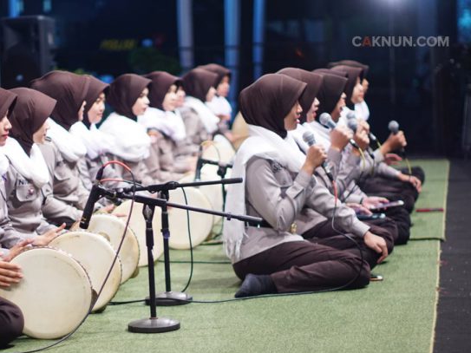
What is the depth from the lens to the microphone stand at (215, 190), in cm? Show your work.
Edges: (222, 162), (214, 209)
Real span across the line of sight ~ 32.9 cm
Apparent span = sqrt((222 - 214)**2 + (209 - 162)**2) = 48 px
Focal length ~ 1720 px
Distance from the camera = focal length * real span / apparent span = 1720 * 32.9 / 48 = 1178.9 cm
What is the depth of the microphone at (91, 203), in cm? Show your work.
Edges: (96, 183), (82, 228)
Real span across the line of sight ~ 21.8 cm
Apparent span = sqrt((96 - 82)**2 + (228 - 183)**2) = 47 px
Distance from the camera = focal length * real span / apparent span = 1720 * 21.8 / 47 = 797.8 cm
